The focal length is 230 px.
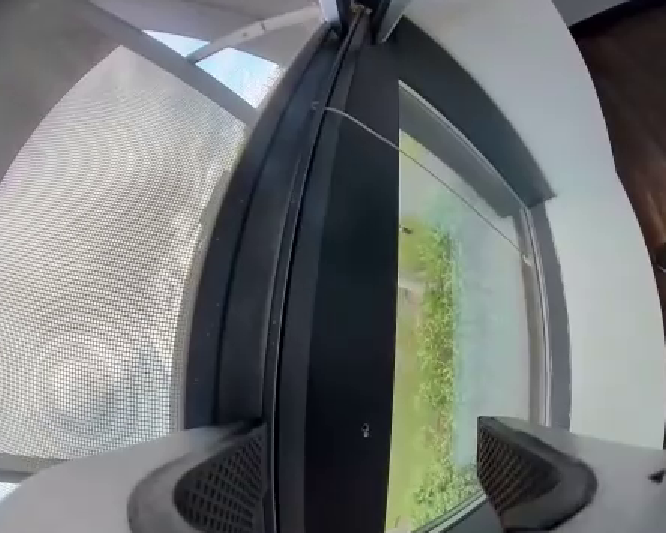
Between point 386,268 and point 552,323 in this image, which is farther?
point 552,323

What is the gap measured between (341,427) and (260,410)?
0.155 feet

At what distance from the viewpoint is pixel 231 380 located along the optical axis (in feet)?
0.267

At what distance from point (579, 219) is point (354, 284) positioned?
94.8 cm

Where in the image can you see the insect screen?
(59, 275)

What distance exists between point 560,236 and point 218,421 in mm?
1008

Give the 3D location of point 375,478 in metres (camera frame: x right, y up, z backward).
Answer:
(0.021, -0.126, -0.098)

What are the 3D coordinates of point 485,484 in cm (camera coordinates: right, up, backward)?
(5.4, -7.9, -4.7)

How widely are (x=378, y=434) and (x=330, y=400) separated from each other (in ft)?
0.139

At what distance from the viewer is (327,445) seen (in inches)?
3.69

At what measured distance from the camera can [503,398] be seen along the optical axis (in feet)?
1.246

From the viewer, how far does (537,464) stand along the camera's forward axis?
0.029 meters

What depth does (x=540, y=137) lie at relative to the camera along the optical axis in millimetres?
441

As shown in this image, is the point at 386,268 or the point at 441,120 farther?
the point at 441,120

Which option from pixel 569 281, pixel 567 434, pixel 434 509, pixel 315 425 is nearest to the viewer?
pixel 567 434

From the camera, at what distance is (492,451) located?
0.048 m

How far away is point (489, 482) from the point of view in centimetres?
4.5

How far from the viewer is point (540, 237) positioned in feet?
2.133
